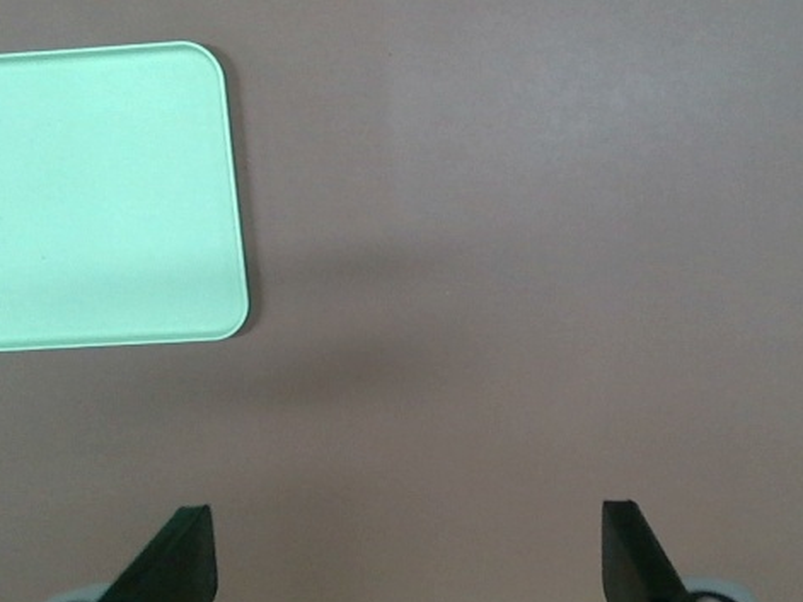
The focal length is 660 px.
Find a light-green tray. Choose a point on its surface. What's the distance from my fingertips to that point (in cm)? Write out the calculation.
Where the fingertips would meet: at (409, 512), depth ≈ 16.4 cm
Light-green tray: at (70, 217), depth ≈ 59.8 cm
Forward = object depth − fingertip depth = 59.8 − 16.4 = 43.4 cm
Right of the fingertips ≈ -33.8 cm
Down from the fingertips ≈ -11.0 cm
Distance = √(forward² + right² + down²) = √(43.4² + (-33.8)² + (-11.0)²) = 56.1 cm
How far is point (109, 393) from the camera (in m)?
0.629
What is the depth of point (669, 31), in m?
0.560
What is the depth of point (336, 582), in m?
0.653
